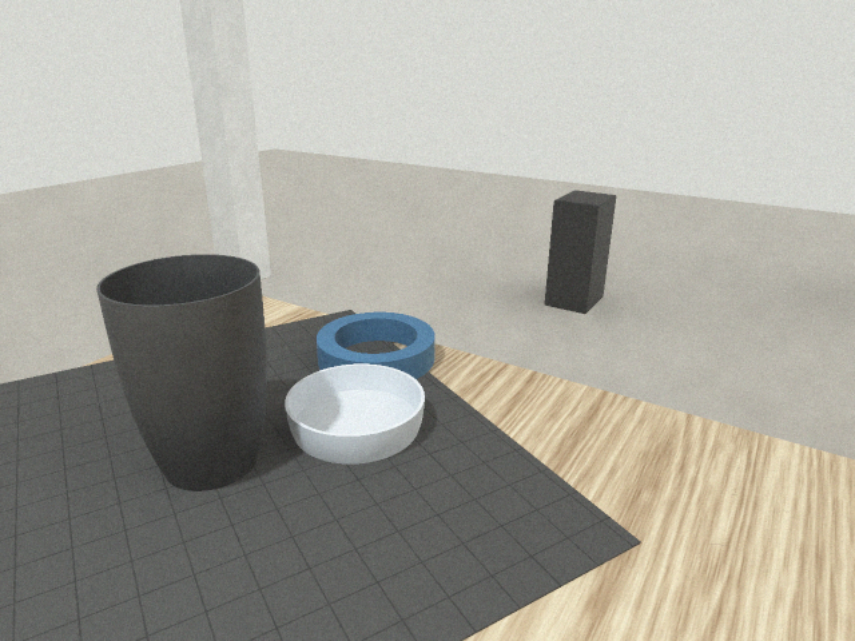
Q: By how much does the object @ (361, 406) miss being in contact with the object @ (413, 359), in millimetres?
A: 6 mm
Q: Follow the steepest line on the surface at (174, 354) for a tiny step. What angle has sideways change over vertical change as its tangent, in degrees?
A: 1 deg
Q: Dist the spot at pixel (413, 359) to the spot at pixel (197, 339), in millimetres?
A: 219 mm
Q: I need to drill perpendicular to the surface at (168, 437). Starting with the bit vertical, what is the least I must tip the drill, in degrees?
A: 82 deg
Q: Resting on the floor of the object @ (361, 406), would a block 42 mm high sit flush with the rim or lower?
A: No
